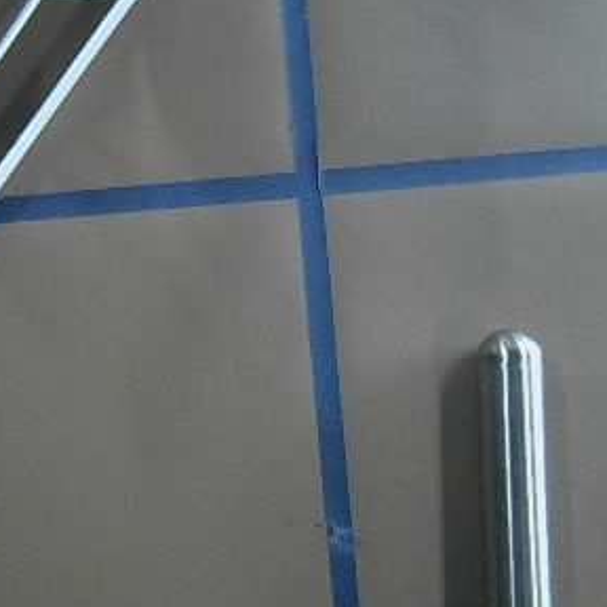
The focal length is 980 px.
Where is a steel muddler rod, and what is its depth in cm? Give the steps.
Location: (515, 580)
Edge pixels: (487, 581), (550, 580)
Span in pixels = √((550 - 487)² + (581 - 580)²) = 63 px
Real span ≈ 2.2 cm
Distance from the camera = focal length × real span / span in pixels = 980 × 2.2 / 63 = 34.2 cm
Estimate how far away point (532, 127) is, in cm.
37.2
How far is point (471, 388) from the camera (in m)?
0.371
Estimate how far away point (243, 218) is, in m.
0.368
